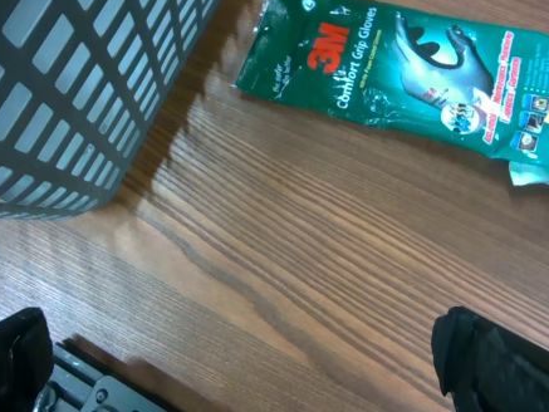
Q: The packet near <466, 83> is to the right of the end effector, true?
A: Yes
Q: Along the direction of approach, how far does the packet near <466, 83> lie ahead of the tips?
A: Approx. 305 millimeters
